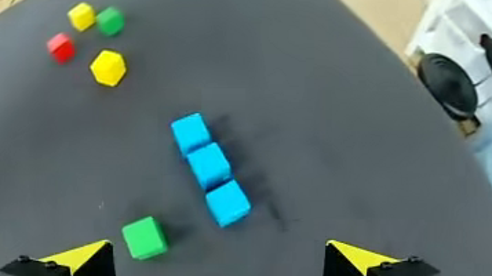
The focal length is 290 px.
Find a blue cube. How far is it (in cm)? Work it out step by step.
Location: (228, 202)
Edge pixels: (211, 213), (245, 194)
Apparent span = sqrt((245 - 211)^2 + (213 - 194)^2) = 39 px
True span: about 3.4 cm
Distance = focal length * true span / apparent span = 290 * 3.4 / 39 = 25.3 cm
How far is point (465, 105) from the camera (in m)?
0.83
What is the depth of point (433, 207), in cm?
27.7
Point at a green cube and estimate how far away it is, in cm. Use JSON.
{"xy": [145, 239], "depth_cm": 23.7}
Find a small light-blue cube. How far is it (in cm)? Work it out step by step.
Location: (190, 133)
Edge pixels: (183, 117), (198, 148)
Apparent span = sqrt((198 - 183)^2 + (148 - 117)^2) = 34 px
True span: about 3.6 cm
Distance = focal length * true span / apparent span = 290 * 3.6 / 34 = 30.7 cm
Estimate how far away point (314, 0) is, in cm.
43.7
